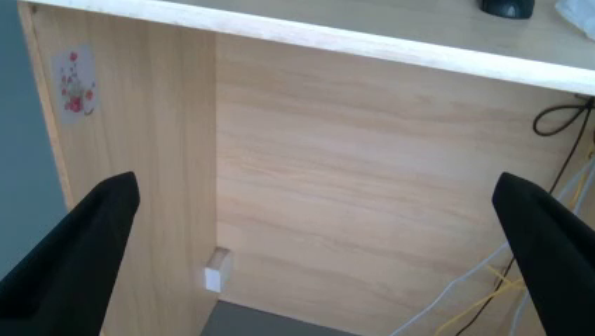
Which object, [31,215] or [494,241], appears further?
[31,215]

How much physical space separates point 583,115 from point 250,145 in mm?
592

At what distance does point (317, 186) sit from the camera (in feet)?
3.127

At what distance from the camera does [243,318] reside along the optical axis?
114.3 centimetres

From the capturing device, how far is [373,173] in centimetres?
91.4

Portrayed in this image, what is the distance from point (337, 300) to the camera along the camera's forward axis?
3.620 ft

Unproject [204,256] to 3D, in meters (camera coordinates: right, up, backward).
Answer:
(-0.217, -0.205, -1.028)

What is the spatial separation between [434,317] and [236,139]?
616mm

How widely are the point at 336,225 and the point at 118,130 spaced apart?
0.512 metres

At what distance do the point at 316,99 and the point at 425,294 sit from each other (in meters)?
0.521

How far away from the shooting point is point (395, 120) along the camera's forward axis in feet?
2.801

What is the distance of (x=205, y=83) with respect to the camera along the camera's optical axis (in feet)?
2.774

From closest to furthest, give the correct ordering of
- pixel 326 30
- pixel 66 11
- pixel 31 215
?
pixel 326 30 → pixel 66 11 → pixel 31 215

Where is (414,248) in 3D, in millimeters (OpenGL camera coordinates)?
(248, -175, -982)

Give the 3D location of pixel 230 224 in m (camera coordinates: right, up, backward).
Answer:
(-0.159, -0.133, -1.054)

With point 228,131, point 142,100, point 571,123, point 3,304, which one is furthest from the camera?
point 228,131

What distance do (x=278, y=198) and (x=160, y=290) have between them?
12.07 inches

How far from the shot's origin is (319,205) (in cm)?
97.7

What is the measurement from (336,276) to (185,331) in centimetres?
37.0

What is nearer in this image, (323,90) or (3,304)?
(3,304)

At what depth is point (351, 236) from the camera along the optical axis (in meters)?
1.003

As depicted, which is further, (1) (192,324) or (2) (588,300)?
(1) (192,324)

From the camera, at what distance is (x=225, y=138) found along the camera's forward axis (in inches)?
36.88
